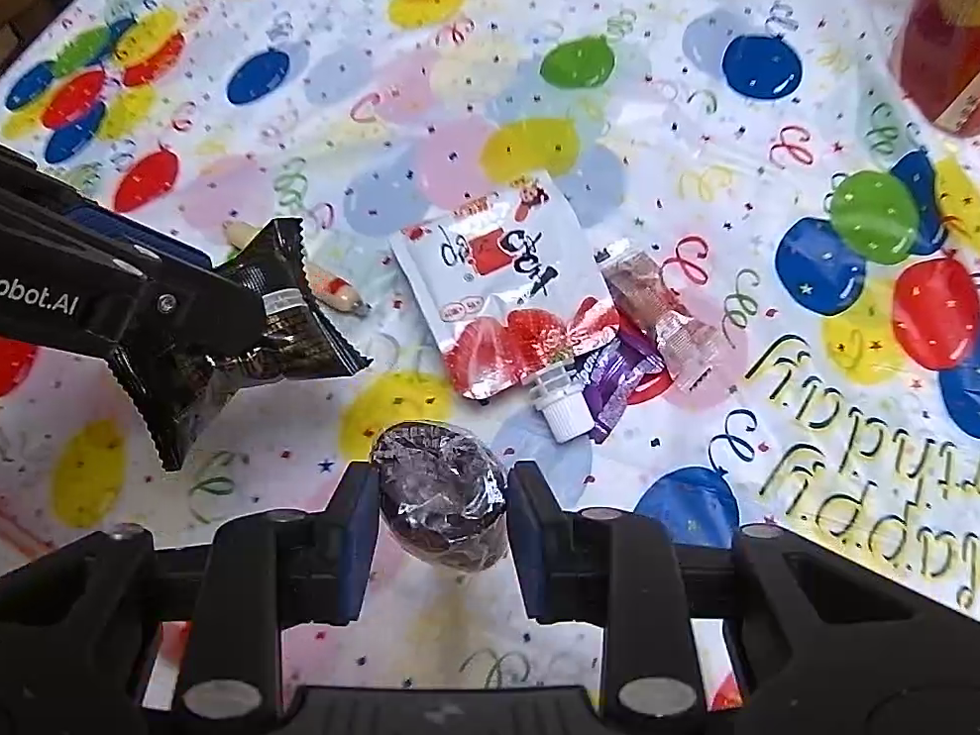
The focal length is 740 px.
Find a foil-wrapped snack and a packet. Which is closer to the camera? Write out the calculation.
Foil-wrapped snack: at (440, 476), depth ≈ 14.8 cm
Packet: at (506, 284), depth ≈ 27.3 cm
Depths: 14.8 < 27.3
Answer: foil-wrapped snack
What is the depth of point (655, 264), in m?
0.29
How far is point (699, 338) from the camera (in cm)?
27.1
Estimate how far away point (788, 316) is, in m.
0.27
